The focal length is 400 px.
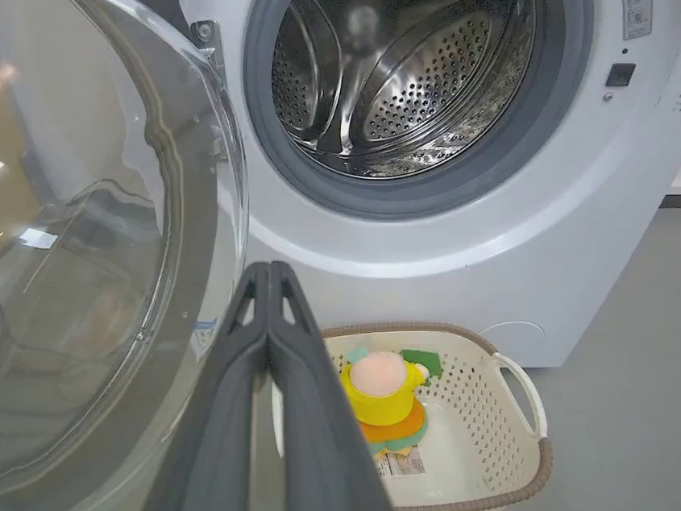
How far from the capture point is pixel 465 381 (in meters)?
0.606

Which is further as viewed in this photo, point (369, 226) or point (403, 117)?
point (403, 117)

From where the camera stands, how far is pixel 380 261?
1.821 ft

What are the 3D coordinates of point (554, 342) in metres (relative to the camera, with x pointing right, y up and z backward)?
(0.324, -0.134, -0.658)

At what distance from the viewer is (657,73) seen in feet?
1.388

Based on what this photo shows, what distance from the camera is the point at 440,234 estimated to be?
1.761 ft

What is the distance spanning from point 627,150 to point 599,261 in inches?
6.16

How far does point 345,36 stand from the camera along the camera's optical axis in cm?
71.9

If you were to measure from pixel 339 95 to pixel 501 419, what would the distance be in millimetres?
615

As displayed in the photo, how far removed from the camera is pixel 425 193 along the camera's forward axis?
1.667 ft

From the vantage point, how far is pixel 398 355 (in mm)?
564

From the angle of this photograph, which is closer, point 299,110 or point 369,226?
point 369,226

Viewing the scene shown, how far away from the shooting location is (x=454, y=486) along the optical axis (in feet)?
1.855

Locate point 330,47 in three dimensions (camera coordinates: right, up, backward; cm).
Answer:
(-2.0, 38.3, -72.4)

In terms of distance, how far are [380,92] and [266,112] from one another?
0.434 metres

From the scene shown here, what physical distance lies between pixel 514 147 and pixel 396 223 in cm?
15.6

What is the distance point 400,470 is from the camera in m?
0.576

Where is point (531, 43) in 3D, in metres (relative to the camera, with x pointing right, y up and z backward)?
(0.196, 0.219, -0.431)

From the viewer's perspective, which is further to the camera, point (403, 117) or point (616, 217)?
point (403, 117)

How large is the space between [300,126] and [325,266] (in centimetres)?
39.3

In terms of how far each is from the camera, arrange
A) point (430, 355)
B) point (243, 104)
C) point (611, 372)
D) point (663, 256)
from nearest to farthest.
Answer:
1. point (243, 104)
2. point (430, 355)
3. point (611, 372)
4. point (663, 256)

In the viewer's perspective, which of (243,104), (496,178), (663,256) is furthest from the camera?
(663,256)

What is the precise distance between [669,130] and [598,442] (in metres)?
0.450
